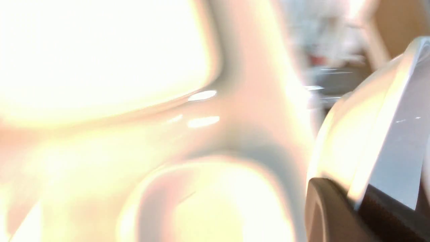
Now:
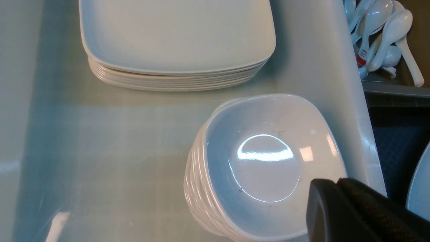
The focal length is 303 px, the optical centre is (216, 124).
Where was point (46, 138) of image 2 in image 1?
out of view
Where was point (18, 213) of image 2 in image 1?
out of view
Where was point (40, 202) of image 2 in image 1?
out of view
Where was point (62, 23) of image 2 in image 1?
out of view
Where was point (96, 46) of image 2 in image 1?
out of view
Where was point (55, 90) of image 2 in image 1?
out of view
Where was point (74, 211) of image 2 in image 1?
out of view
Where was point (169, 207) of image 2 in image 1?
out of view
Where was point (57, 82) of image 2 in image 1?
out of view
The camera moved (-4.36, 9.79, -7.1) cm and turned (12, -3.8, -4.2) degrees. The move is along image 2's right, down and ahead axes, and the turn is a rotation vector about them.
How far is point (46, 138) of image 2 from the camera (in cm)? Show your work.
Match in image 1: out of view, so can't triangulate
Depth: about 37.7 cm
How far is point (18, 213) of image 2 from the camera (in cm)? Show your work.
Match in image 1: out of view, so can't triangulate
Depth: about 34.5 cm
